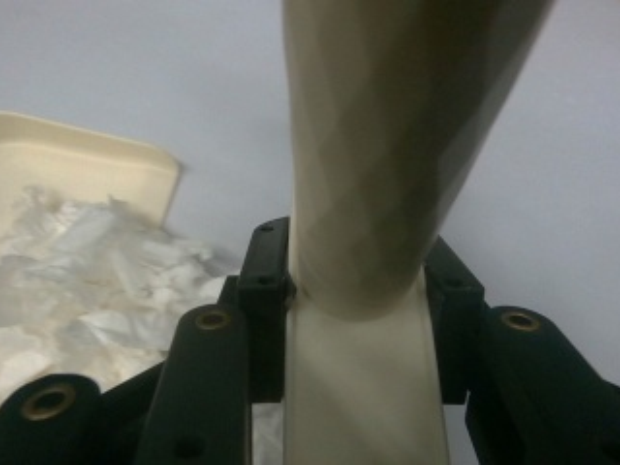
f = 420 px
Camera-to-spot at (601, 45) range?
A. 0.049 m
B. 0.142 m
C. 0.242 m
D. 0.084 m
C.
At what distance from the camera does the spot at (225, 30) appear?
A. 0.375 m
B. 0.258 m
B.
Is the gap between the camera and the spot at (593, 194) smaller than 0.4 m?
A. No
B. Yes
B.
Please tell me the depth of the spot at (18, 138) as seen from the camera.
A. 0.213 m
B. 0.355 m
A.
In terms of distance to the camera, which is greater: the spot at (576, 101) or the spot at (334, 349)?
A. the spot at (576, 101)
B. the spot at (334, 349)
A.
